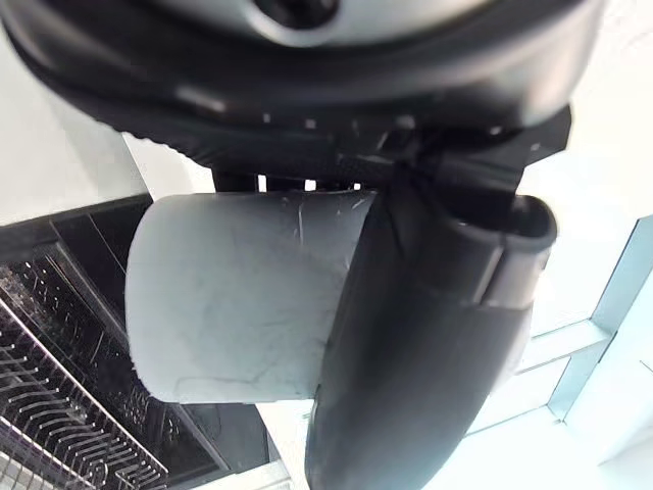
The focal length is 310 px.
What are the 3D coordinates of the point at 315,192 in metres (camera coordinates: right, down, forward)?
(-0.007, -0.019, 0.093)

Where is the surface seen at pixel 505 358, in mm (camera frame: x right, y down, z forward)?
(33, 20, 60)

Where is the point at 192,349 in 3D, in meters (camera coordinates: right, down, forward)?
(-0.040, 0.025, 0.085)

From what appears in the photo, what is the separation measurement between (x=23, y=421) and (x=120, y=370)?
0.199 metres

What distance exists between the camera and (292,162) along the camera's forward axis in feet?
0.233

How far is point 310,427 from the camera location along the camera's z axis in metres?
0.088

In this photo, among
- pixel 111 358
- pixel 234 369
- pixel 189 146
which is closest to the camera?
pixel 189 146

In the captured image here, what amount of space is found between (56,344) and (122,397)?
14.7 centimetres

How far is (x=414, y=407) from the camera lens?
0.219ft

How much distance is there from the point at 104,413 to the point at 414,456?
0.676 metres

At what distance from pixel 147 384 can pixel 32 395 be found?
24.17 inches

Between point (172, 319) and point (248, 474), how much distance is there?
31.68 inches

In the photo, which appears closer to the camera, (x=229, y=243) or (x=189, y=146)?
(x=189, y=146)

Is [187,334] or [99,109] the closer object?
[99,109]

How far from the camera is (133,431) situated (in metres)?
0.587

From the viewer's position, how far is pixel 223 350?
0.084 meters

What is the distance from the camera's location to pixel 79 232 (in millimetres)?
358

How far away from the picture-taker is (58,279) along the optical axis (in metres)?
0.391

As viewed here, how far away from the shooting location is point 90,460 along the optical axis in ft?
1.952

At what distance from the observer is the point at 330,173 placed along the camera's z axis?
77mm

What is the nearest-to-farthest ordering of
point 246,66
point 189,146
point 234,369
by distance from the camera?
point 246,66 < point 189,146 < point 234,369

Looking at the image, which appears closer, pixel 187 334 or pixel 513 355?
pixel 513 355

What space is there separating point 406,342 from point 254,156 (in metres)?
0.051
